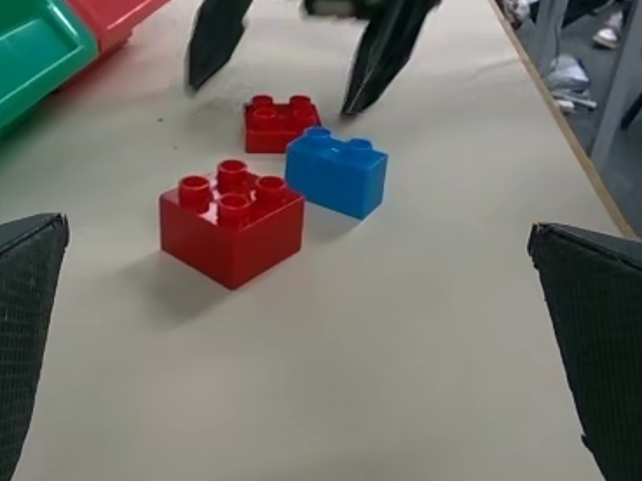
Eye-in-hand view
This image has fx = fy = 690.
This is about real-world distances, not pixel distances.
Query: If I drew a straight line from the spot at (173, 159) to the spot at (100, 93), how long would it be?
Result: Roughly 8.4 centimetres.
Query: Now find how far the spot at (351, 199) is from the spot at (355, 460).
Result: About 11.0 centimetres.
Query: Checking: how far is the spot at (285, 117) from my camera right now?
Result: Maybe 29.1 centimetres.
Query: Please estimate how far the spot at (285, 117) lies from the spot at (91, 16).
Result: Just about 10.5 centimetres.
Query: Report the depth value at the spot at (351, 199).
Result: 24.2 centimetres, roughly.
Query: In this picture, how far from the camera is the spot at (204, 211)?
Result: Somewhere near 20.4 centimetres.
